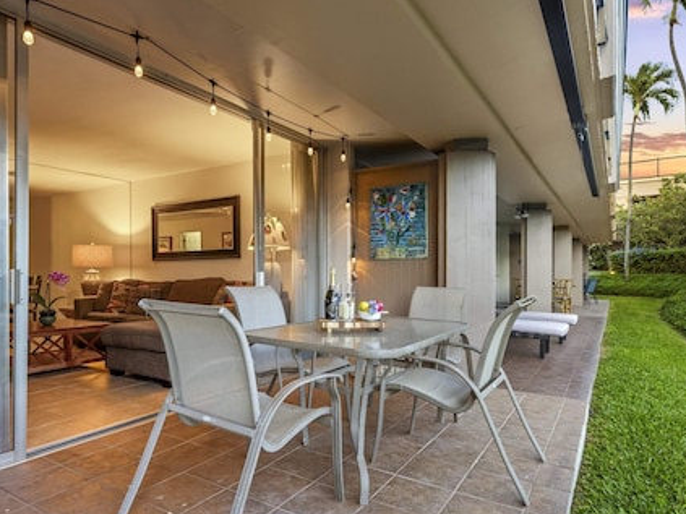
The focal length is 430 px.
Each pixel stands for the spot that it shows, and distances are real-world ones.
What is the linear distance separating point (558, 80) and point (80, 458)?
3804mm

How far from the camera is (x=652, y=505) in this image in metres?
1.98

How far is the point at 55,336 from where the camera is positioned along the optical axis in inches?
176

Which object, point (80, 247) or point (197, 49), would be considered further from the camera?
point (80, 247)

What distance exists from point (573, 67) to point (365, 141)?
274cm

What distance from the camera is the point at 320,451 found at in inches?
96.0

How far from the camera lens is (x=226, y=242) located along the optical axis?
618cm

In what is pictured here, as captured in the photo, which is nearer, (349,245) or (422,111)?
(422,111)

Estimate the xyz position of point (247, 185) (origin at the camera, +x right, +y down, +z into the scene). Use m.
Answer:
(-1.36, -0.98, 5.97)

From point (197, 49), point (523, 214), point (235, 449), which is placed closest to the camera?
point (235, 449)

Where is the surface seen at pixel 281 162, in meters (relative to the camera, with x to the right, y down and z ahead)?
(-0.71, -1.03, 4.78)

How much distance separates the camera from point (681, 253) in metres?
18.6

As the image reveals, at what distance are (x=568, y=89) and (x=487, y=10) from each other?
131cm

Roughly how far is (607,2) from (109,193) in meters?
7.29

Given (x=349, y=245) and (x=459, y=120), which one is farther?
(x=349, y=245)

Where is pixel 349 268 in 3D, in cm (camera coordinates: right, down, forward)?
(5, 16, 535)

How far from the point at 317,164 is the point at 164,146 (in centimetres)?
199

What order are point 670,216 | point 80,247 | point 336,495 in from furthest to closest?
1. point 670,216
2. point 80,247
3. point 336,495

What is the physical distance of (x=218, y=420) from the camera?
1.55 metres

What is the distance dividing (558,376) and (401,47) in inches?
142

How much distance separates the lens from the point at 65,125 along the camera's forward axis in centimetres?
457

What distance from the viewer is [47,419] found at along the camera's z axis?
2782mm

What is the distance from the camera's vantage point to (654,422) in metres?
3.15
